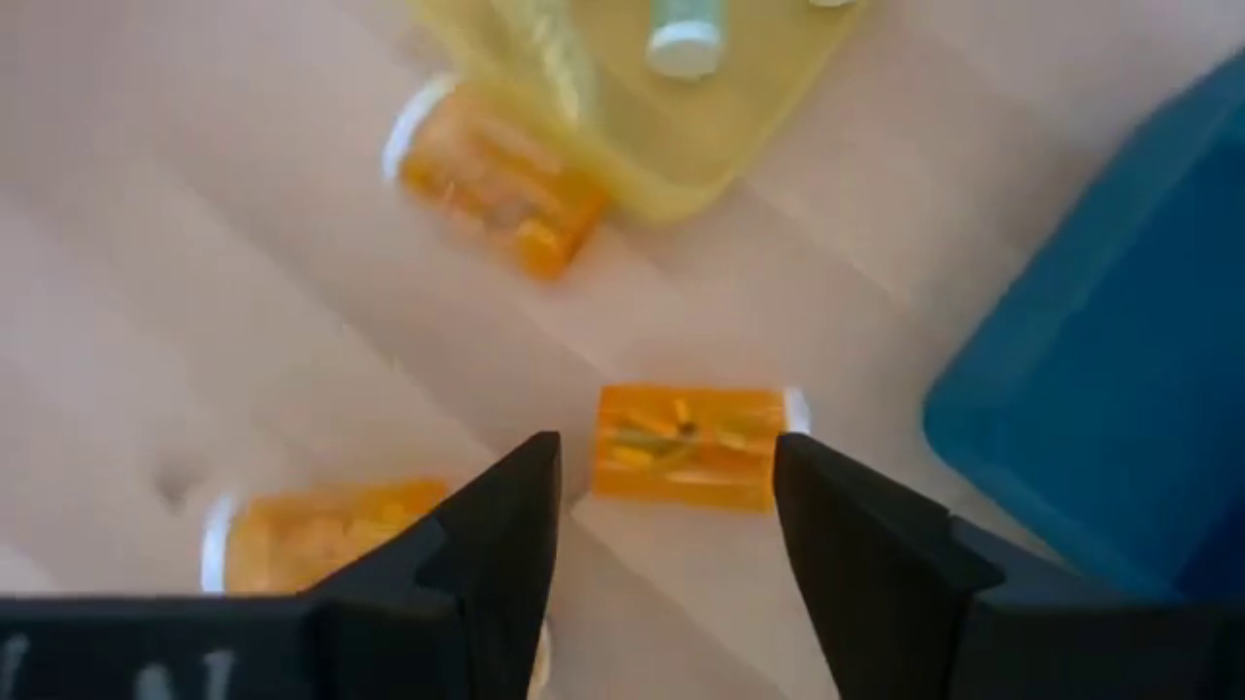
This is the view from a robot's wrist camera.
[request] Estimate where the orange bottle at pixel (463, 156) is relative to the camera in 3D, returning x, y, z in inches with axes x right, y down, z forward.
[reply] [-2.0, -2.4, 7.9]
